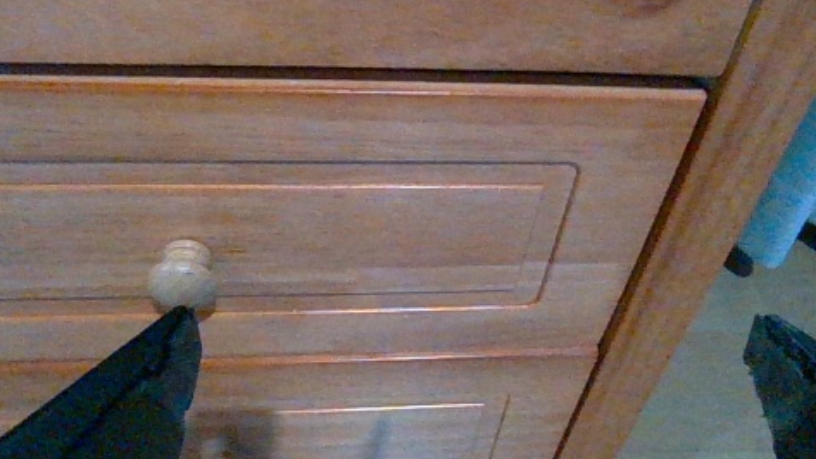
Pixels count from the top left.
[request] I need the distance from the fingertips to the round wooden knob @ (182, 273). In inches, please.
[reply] 7.0
